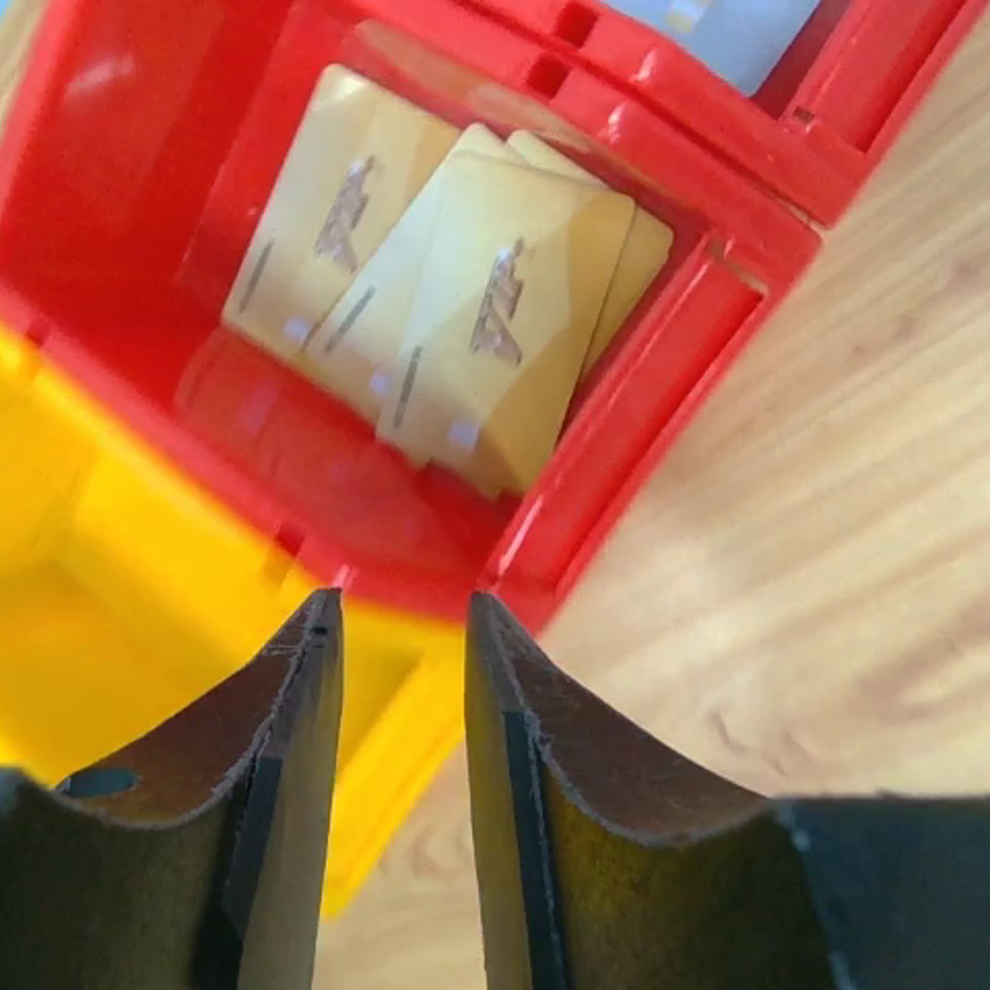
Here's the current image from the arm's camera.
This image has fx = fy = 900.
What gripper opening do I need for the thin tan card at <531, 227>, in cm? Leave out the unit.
5.2
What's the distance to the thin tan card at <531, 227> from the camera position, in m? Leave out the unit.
0.242
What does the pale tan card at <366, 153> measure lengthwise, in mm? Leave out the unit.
85
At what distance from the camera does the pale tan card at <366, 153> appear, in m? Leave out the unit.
0.261
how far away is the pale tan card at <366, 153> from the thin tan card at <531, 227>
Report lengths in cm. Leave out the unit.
5.7
